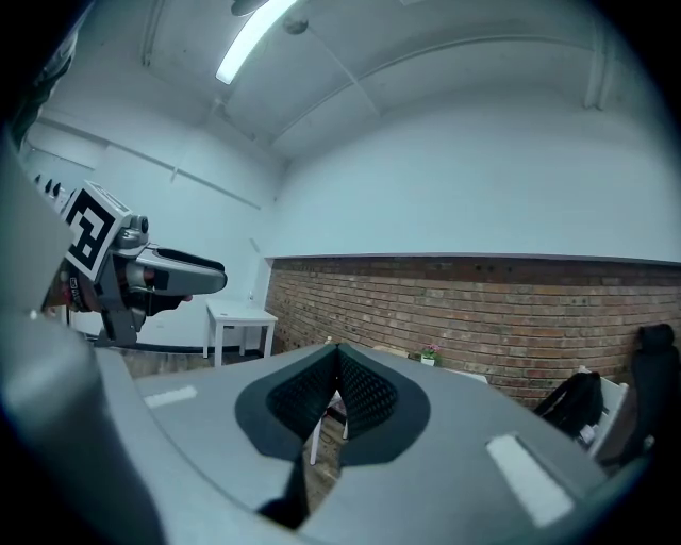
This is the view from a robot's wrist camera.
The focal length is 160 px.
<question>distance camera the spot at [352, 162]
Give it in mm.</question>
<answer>1452</answer>
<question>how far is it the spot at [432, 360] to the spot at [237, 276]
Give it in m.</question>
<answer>2.322</answer>
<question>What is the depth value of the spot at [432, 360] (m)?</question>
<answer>0.769</answer>
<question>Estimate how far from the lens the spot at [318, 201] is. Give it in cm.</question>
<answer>164.1</answer>
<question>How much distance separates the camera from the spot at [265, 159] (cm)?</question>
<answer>214.7</answer>
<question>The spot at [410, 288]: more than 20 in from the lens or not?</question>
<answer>Yes</answer>
